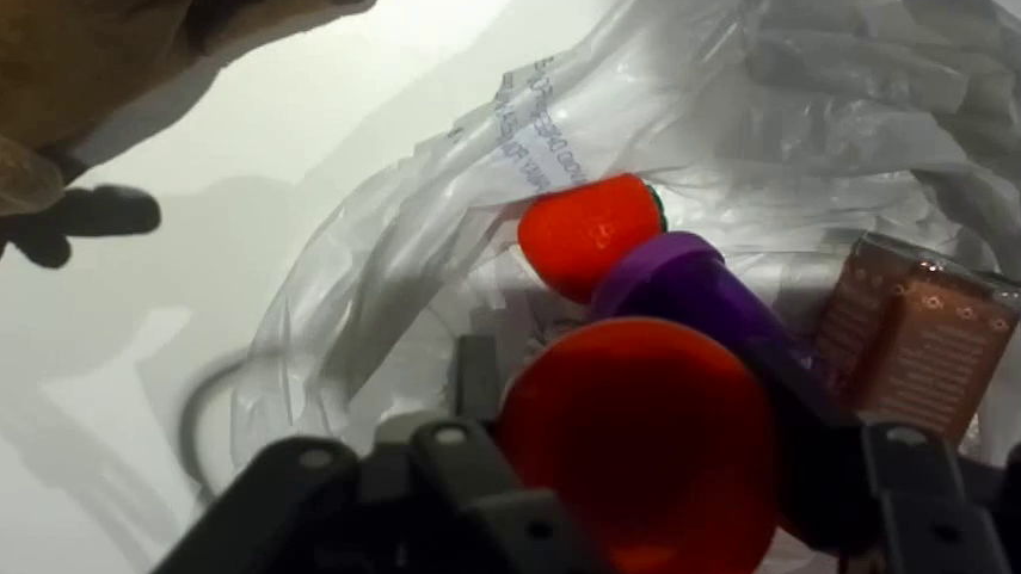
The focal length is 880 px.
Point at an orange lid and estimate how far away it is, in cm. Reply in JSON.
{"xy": [634, 429], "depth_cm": 14.8}
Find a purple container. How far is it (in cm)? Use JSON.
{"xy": [656, 289], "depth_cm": 25.3}
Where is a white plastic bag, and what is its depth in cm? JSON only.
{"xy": [805, 76], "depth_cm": 27.8}
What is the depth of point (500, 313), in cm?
31.6
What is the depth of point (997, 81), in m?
0.263
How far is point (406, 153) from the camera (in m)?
0.312
